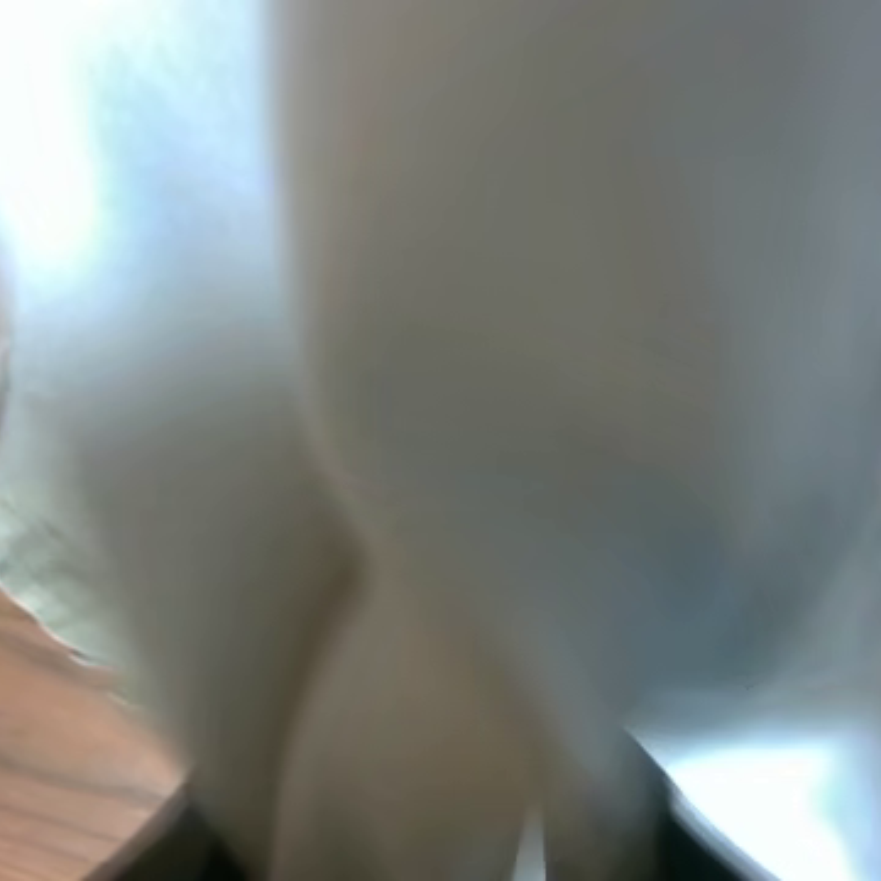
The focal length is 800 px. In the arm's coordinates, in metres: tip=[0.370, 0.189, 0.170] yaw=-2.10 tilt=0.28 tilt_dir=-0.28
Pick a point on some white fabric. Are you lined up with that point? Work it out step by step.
White fabric: pixel (593, 402)
Spot straight below the gripper: (444, 445)
Error right in the image ≈ 0.050 m
Error up in the image ≈ 0.015 m
Image right, in the arm's axes = (cos(yaw), sin(yaw)) = (cos(-2.10), sin(-2.10)) = (-0.505, -0.863)
Image up, in the arm's axes = (-sin(yaw), cos(yaw)) = (0.863, -0.505)
Move = error right × image right + error up × image up = 0.050 × (-0.505, -0.863) + 0.015 × (0.863, -0.505) = (-0.012, -0.051) m
Goal = tip + move = (0.370, 0.189) + (-0.012, -0.051) = (0.358, 0.138) m
Length of the move = √((-0.012)² + (-0.051)²) = 0.052 m
Lined up (within 0.02 m)? 0.052 ≥ 0.02, so no
